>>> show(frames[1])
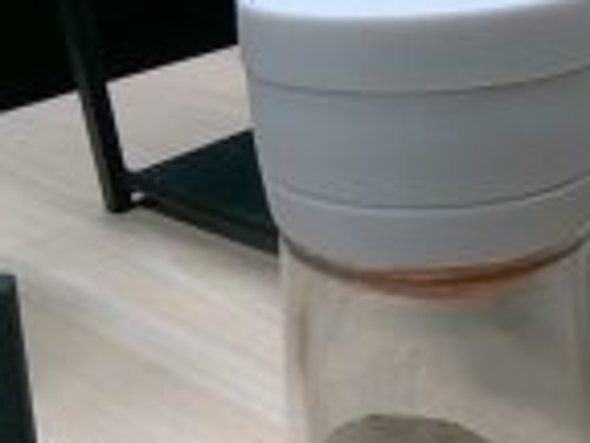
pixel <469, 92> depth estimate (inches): 4.6
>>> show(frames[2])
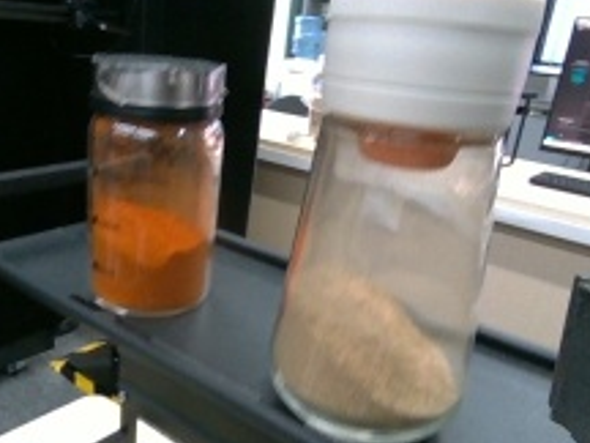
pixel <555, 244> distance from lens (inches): 57.6
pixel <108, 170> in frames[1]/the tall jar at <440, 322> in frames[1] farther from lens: pixel <108, 170> in frames[1]
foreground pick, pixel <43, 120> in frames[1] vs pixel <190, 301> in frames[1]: pixel <190, 301> in frames[1]
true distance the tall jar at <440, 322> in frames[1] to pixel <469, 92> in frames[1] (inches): 1.4
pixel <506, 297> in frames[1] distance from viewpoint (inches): 5.2
